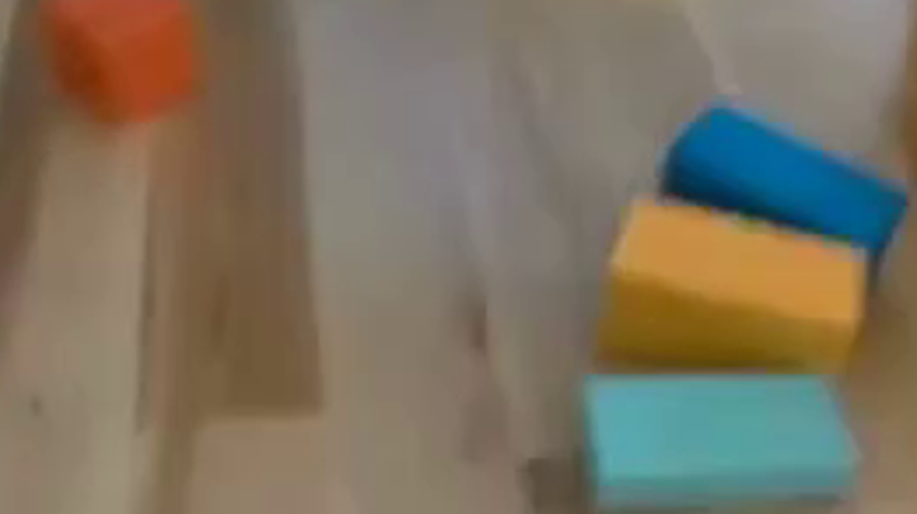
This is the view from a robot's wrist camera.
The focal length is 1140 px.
(1) Quick question, how long is the blue block @ (701, 438) (cm)? A rough figure will do.
Solution: 6 centimeters.
(2) Can you estimate how wide the blue block @ (701, 438) actually is (cm)? A rough figure will do.
Solution: 3 centimeters.
(3) What depth does the camera see the blue block @ (701, 438) at (cm)? A rough figure will do.
Solution: 26 centimeters.
